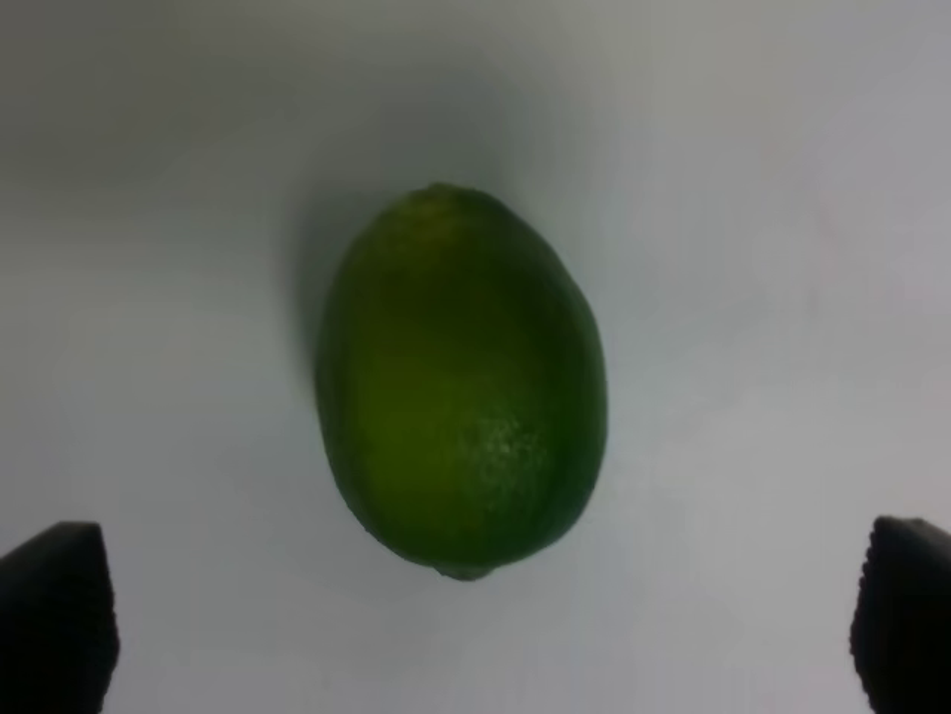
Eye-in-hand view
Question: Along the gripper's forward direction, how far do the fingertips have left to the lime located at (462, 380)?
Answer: 5.2 cm

